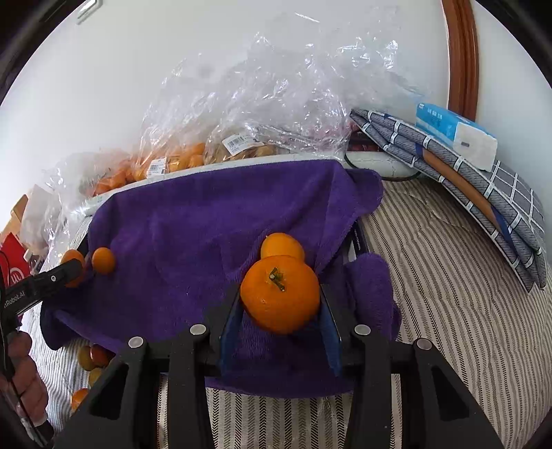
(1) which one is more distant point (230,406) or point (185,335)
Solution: point (230,406)
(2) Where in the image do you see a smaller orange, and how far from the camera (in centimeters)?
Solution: (282,245), 14.7cm
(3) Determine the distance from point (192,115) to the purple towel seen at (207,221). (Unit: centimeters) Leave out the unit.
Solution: 23.0
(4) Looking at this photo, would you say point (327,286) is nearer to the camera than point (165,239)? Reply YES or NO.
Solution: YES
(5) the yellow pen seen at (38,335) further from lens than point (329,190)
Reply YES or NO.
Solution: no yellow pen visible
